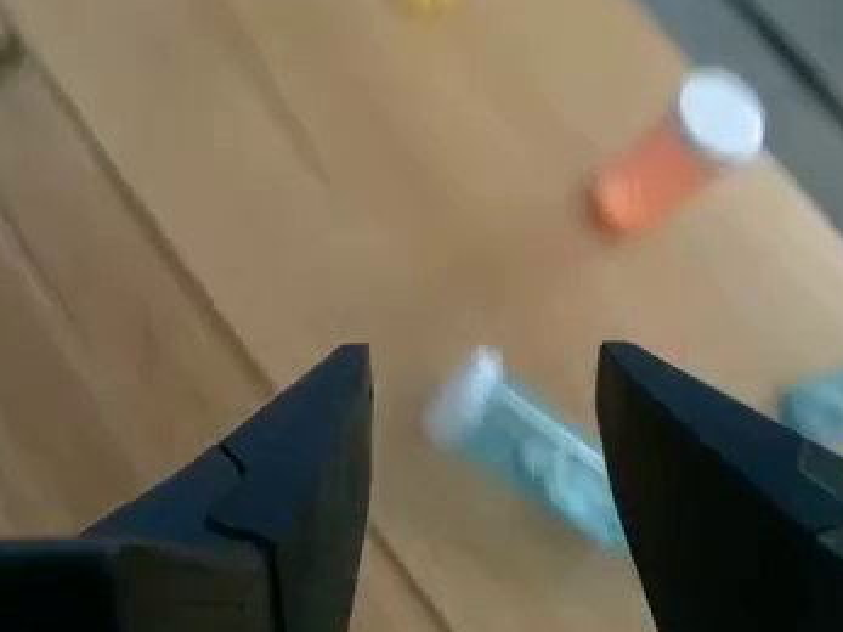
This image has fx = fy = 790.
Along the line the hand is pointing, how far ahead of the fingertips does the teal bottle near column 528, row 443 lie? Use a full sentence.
The fingertips would draw level with the teal bottle near column 528, row 443 after a forward move of 90 mm.
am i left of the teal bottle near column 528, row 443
Yes
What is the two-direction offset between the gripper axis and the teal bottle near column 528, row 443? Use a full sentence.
In the tool frame, pointing the fingers straight at the teal bottle near column 528, row 443 calls for a shift of 18 mm right and 75 mm down.
